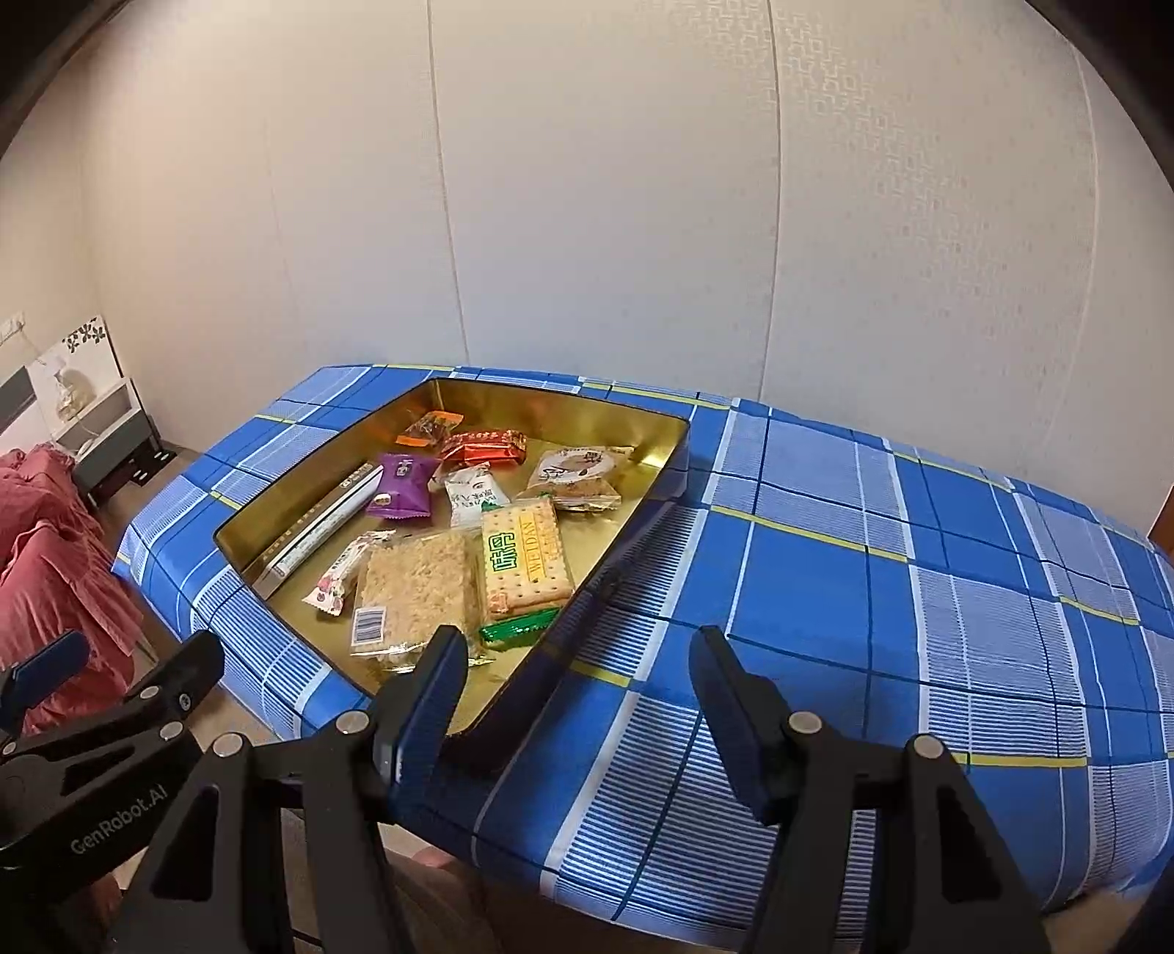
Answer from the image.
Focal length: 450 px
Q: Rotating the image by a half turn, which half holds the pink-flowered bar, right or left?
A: right
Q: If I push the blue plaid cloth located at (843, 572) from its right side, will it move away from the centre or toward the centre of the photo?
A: toward the centre
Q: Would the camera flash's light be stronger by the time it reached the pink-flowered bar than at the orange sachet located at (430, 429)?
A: yes
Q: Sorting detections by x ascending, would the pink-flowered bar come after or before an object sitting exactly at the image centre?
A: before
